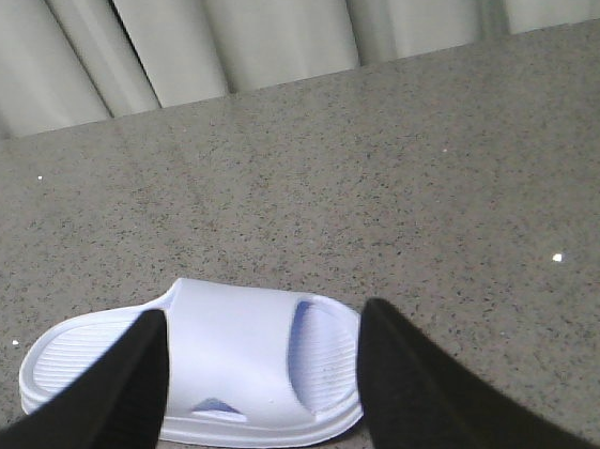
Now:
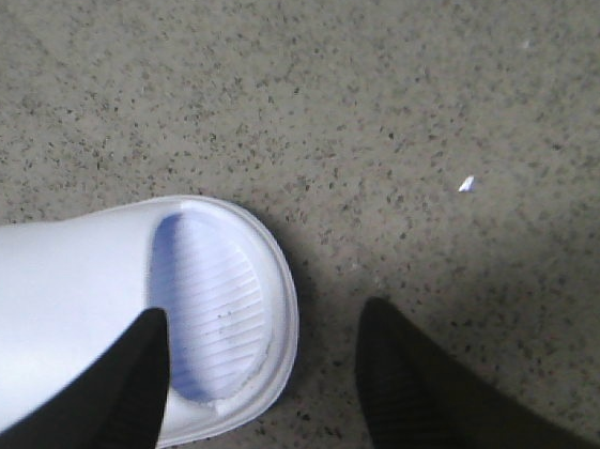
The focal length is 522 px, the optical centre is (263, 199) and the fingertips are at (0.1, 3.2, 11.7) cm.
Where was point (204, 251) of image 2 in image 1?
[322, 329]
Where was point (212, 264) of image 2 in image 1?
[325, 338]
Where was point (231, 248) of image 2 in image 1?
[341, 330]
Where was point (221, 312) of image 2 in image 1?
[326, 367]
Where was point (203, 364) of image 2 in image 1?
[311, 394]
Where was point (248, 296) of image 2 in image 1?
[348, 359]
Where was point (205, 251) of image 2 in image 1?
[322, 329]
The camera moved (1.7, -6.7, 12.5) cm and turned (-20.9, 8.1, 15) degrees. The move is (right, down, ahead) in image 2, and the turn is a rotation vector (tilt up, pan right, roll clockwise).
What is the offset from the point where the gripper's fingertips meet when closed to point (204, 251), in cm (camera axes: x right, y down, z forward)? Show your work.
Same point in image 1: (322, 329)
Lens distortion: small
Without the rotation = (322, 329) rotated by (20.9, -8.1, -15) degrees = (254, 128)
Parallax in y = 128 − 251 = -123 px
Pixels from centre = 128 − 199 = -71 px
Depth = (focal length × move down − pixels from centre × move ahead) ÷ parallax = (522 × (-6.7) − (-71) × 12.5) ÷ (-123) = (-3497.4 − (-887.5)) ÷ (-123) = -2609.9 ÷ (-123) = 21.2 cm
Right of the camera = (x − centre x) × depth ÷ focal length = (204 − 263) × 21.2 ÷ 522 = -2.4 cm
Down from the camera = (y − centre y) × depth ÷ focal length = (251 − 199) × 21.2 ÷ 522 = 2.1 cm
Offset = (right, down, depth) − fingertips = (-2.4, 2.1, 21.2) − (0.1, 3.2, 11.7) = (-2.5, -1.1, 9.5) cm
Would closing now pinch that exact spot? no
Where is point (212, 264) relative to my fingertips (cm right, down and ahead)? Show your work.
Same point in image 1: (325, 338)
Lens distortion: small
Without the rotation = (325, 338) rotated by (20.9, -8.1, -15) degrees = (258, 135)
Parallax in y = 135 − 264 = -129 px
Pixels from centre = 135 − 199 = -64 px
Depth = (focal length × move down − pixels from centre × move ahead) ÷ parallax = (522 × (-6.7) − (-64) × 12.5) ÷ (-129) = (-3497.4 − (-800)) ÷ (-129) = -2697.4 ÷ (-129) = 20.9 cm
Right of the camera = (x − centre x) × depth ÷ focal length = (212 − 263) × 20.9 ÷ 522 = -2.0 cm
Down from the camera = (y − centre y) × depth ÷ focal length = (264 − 199) × 20.9 ÷ 522 = 2.6 cm
Offset = (right, down, depth) − fingertips = (-2.0, 2.6, 20.9) − (0.1, 3.2, 11.7) = (-2.1, -0.6, 9.2) cm
Would closing now pinch that exact spot? no
